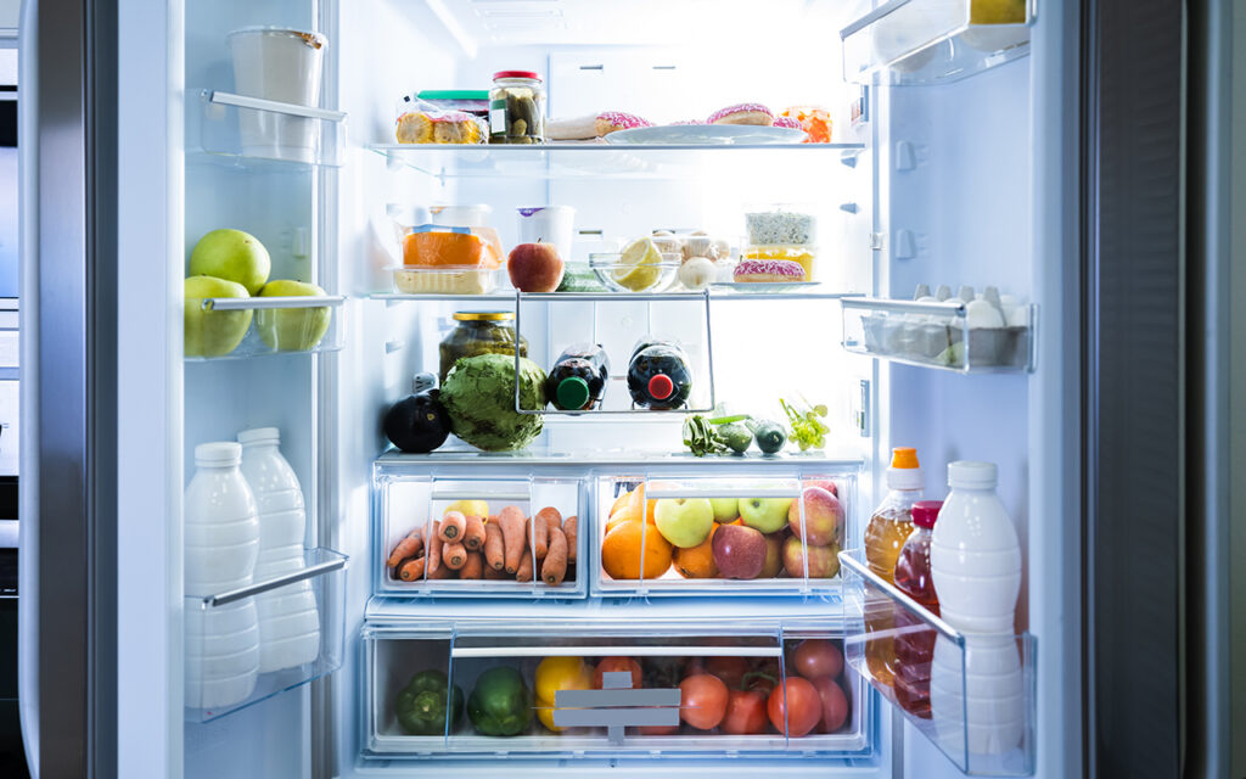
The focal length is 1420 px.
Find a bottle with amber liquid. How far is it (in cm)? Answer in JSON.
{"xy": [887, 554], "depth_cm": 155.5}
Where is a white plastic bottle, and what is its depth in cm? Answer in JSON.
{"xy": [218, 573], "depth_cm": 144.4}
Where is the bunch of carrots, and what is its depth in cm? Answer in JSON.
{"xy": [487, 547], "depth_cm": 183.0}
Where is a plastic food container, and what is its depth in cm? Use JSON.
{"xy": [634, 273], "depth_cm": 182.9}
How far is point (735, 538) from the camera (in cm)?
180.8
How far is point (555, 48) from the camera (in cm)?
207.2
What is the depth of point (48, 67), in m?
1.309
